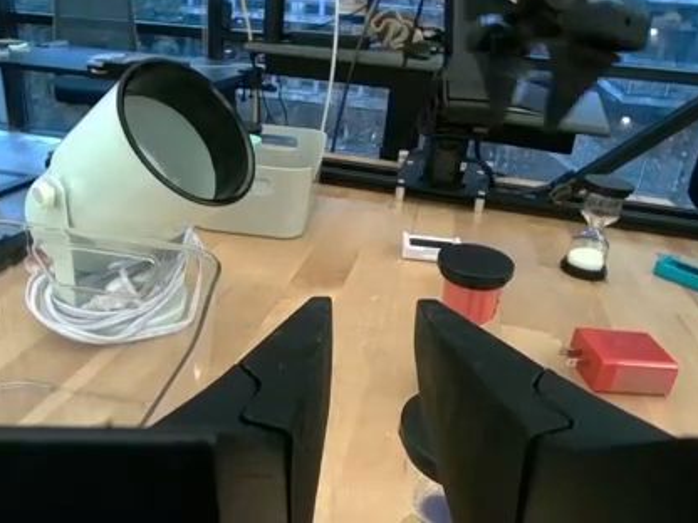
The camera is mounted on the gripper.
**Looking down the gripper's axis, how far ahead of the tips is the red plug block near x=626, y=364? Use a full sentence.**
Depth-wise, along the approach, the red plug block near x=626, y=364 lies in front of the fingers by 0.222 m.

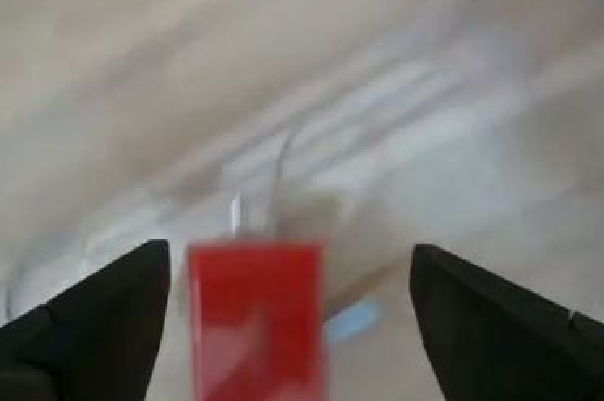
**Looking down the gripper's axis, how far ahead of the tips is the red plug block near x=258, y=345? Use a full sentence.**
Depth-wise, along the approach, the red plug block near x=258, y=345 lies in front of the fingers by 0.046 m.

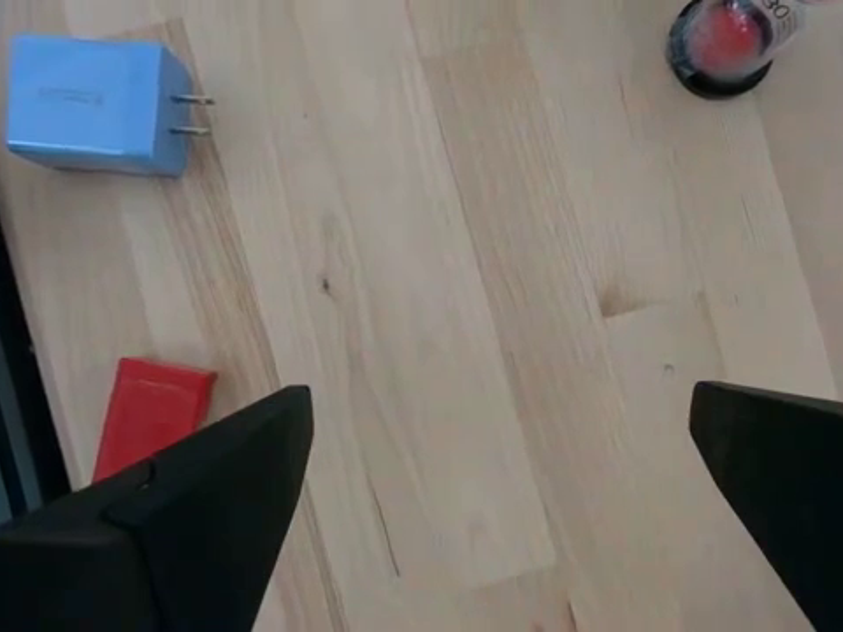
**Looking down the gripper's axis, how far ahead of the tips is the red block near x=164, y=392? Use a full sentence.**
Depth-wise, along the approach, the red block near x=164, y=392 lies in front of the fingers by 0.104 m.

